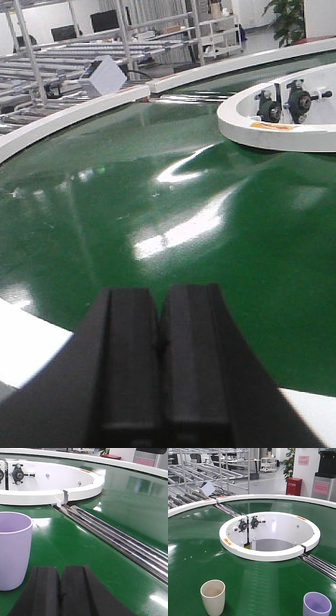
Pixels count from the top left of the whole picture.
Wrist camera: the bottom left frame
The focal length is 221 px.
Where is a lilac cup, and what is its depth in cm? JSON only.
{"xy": [4, 550], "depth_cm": 29.5}
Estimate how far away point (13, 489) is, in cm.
115.6
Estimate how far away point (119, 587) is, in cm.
35.9
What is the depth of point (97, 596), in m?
0.087
